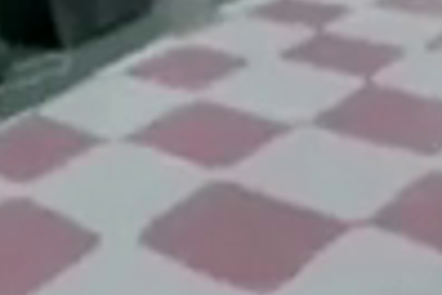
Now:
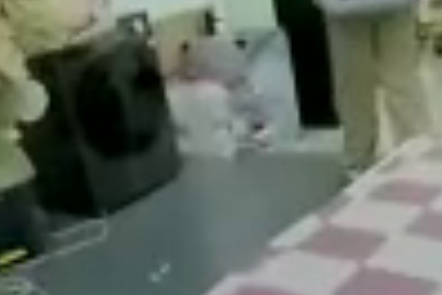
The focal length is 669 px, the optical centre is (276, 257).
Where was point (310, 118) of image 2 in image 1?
out of view
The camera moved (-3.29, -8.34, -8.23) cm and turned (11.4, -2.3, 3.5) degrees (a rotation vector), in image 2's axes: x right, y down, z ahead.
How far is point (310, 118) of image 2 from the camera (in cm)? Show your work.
In image 1: out of view, so can't triangulate
Depth ≈ 476.0 cm
